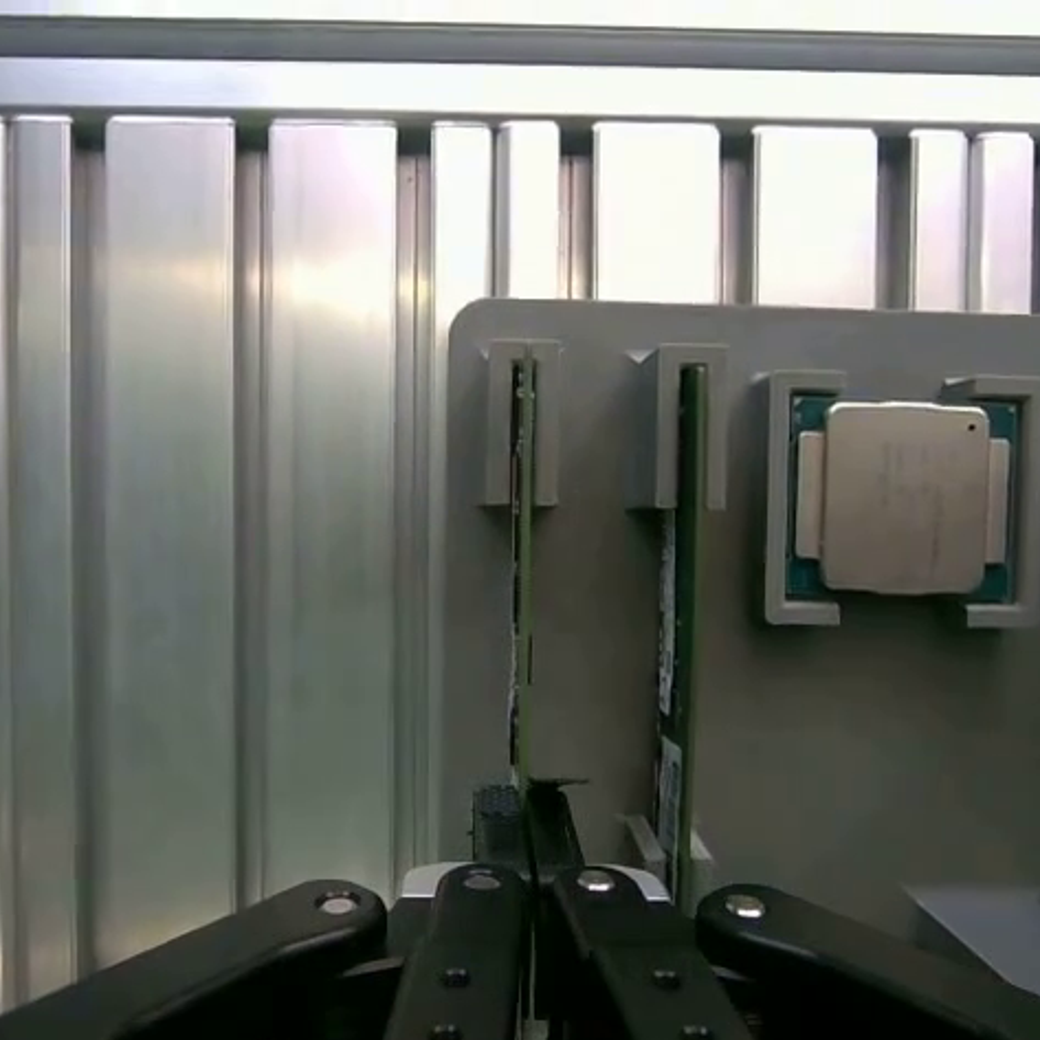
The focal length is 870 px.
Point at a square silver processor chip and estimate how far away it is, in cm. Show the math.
Location: (906, 462)
Edge pixels: (901, 594), (910, 403)
Size in pixels = √((910 − 901)² + (594 − 403)²) = 191 px
Real size ≈ 4.3 cm
Depth = focal length × real size ÷ size in pixels = 870 × 4.3 ÷ 191 = 19.6 cm
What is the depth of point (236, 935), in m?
0.09
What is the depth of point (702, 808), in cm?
21.0
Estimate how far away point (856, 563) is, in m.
0.20
